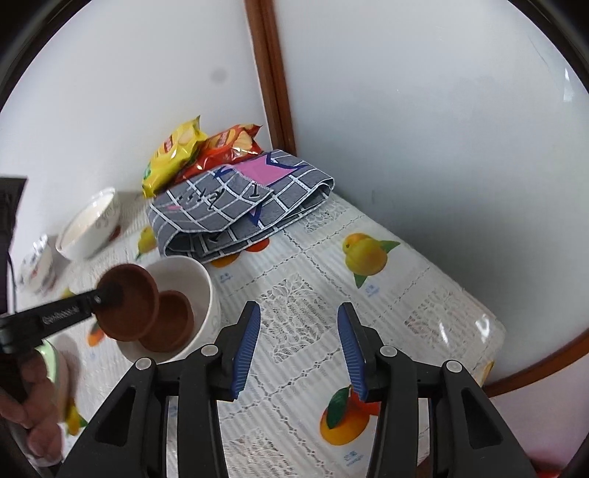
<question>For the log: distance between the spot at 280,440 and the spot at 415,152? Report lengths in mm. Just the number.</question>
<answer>415</answer>
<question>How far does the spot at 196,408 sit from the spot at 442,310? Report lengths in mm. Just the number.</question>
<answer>240</answer>
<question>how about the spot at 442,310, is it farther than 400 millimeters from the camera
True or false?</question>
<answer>False</answer>
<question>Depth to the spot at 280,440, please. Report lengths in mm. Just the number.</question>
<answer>144</answer>
